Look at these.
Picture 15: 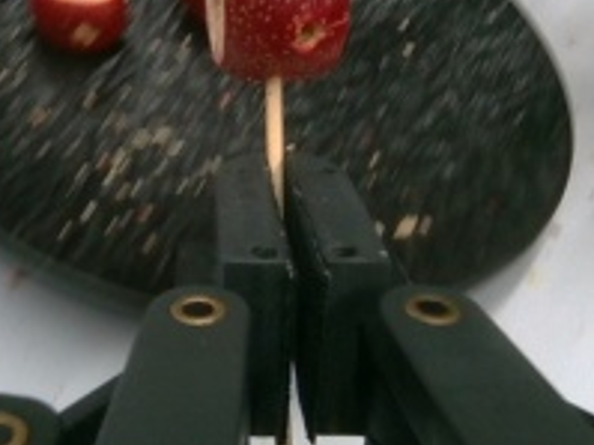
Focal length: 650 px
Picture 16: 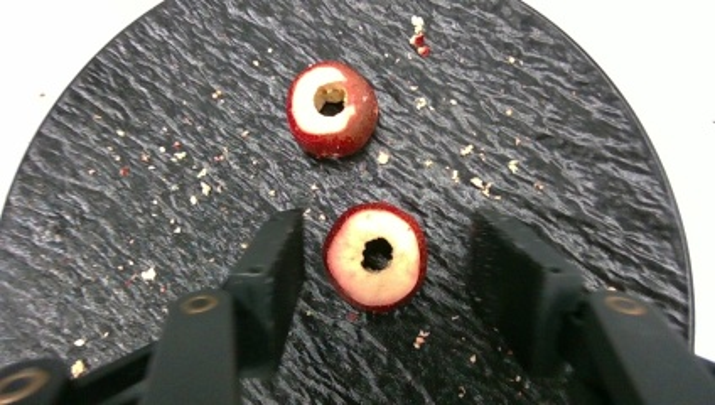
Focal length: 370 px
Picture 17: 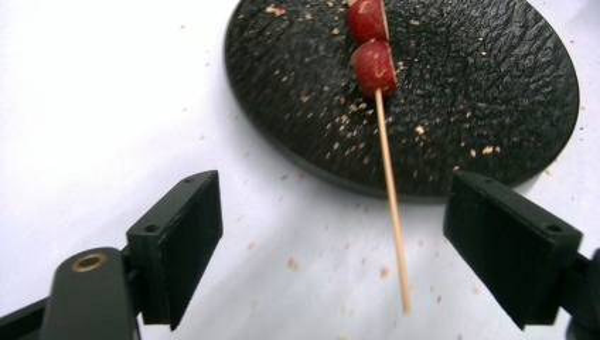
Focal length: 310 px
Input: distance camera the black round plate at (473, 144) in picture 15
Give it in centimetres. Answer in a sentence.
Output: The depth is 19.9 cm.
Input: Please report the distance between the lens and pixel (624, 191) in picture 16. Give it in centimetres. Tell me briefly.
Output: Roughly 10.3 cm.
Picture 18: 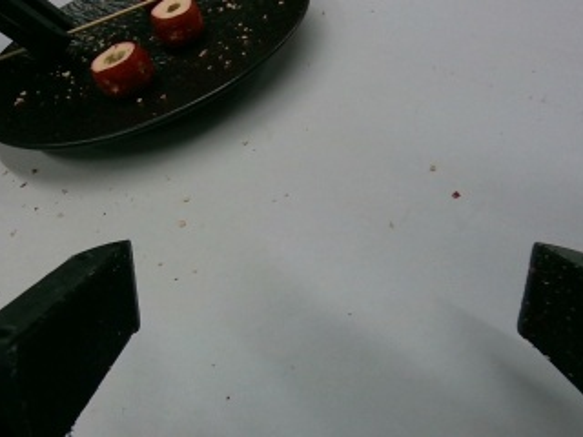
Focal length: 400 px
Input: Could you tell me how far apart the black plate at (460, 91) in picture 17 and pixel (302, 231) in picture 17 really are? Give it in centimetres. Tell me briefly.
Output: Roughly 13.0 cm.
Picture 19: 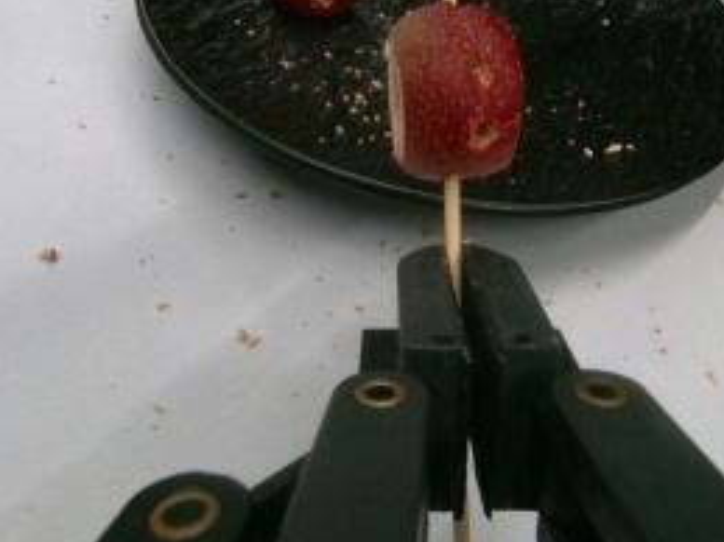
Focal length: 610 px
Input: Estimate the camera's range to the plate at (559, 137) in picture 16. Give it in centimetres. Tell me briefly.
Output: Depth: 11.0 cm.
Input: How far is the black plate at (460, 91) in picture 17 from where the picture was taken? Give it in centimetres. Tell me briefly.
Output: Estimated at 18.7 cm.
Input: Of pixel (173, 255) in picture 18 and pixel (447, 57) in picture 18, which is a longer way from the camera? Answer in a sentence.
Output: Pixel (447, 57) in picture 18 is deeper.
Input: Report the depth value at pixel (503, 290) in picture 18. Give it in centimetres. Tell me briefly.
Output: Looks like 11.9 cm.
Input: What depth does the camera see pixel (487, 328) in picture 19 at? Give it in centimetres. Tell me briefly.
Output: Estimated at 8.0 cm.
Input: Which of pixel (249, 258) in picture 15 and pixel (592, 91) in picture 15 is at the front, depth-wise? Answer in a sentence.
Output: Pixel (249, 258) in picture 15 sits closer.
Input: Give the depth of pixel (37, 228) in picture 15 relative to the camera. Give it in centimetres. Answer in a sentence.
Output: It's about 13.9 cm away.
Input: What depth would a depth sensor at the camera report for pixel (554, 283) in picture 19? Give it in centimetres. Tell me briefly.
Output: Roughly 16.4 cm.
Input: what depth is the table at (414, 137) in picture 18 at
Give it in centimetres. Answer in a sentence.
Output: The table at (414, 137) in picture 18 sits about 16.6 cm away.
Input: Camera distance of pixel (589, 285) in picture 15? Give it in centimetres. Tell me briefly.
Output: Depth: 19.9 cm.
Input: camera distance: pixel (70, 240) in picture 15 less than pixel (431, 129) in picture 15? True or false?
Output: True.
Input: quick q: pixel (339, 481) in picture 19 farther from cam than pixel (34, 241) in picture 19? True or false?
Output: False.
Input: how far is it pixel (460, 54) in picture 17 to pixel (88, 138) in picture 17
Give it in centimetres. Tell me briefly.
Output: About 23.6 cm apart.
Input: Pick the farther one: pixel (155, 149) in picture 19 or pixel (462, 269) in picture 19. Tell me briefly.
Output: pixel (155, 149) in picture 19
